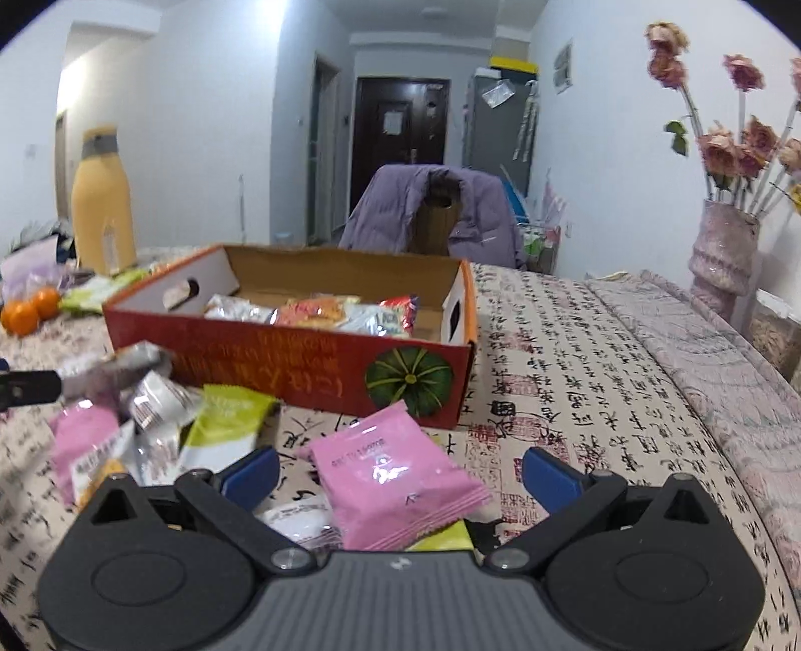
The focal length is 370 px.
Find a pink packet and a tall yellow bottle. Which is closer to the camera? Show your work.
Pink packet: pixel (390, 484), depth ≈ 17.2 cm
Tall yellow bottle: pixel (109, 234), depth ≈ 52.6 cm
Comparison: 17.2 < 52.6
Answer: pink packet
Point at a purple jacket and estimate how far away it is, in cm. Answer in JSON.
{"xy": [485, 236], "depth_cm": 115.7}
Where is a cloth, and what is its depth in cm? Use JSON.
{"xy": [560, 378], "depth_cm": 34.5}
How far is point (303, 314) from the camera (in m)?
0.360
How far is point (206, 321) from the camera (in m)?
0.246
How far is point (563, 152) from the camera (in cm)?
178.3
